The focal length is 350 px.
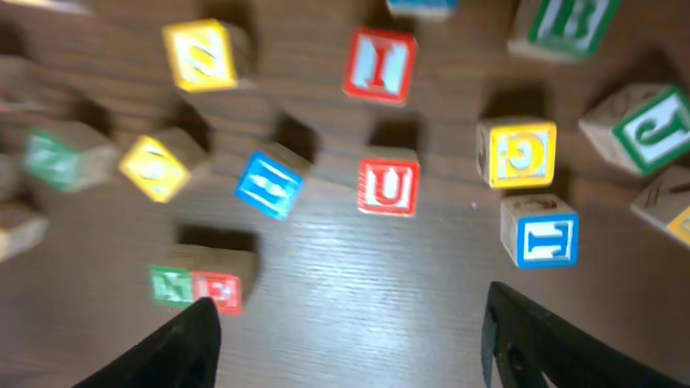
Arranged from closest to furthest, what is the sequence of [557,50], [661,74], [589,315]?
1. [557,50]
2. [661,74]
3. [589,315]

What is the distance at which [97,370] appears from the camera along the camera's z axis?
30.5 centimetres

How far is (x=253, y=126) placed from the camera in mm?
214

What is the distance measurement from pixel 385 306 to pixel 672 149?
0.583 ft

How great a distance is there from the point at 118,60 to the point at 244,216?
12.2 centimetres

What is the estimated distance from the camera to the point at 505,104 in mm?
190

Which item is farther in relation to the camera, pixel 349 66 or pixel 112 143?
pixel 112 143

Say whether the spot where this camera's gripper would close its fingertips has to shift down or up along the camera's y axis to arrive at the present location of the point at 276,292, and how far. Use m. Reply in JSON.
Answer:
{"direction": "down", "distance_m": 0.037}

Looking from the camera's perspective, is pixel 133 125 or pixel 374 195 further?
pixel 133 125

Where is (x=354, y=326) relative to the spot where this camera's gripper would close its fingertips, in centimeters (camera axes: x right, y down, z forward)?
(0.9, 6.1, 15.7)

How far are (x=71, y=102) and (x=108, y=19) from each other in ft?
0.201

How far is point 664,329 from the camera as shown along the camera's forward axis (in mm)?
220

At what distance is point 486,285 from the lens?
22.7cm

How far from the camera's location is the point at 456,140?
0.200 metres

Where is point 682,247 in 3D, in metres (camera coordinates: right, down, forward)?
(0.199, 0.032, 0.202)

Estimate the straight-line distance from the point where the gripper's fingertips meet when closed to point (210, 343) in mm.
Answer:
34

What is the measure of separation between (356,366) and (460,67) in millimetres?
220

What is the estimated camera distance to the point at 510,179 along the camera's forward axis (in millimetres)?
173

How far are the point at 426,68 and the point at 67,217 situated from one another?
0.271 metres

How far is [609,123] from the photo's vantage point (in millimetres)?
163

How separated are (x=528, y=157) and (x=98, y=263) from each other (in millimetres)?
302

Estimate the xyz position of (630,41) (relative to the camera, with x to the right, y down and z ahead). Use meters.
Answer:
(0.144, -0.076, 0.173)

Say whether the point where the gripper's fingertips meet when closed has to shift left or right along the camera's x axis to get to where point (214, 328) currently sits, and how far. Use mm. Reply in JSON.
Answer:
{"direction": "left", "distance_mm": 34}

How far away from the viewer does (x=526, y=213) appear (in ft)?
0.594

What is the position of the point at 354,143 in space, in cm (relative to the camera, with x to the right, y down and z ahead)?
(0.7, -2.9, 20.9)

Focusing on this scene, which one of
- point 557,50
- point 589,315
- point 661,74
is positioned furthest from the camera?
point 589,315

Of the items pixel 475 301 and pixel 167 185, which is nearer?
pixel 167 185
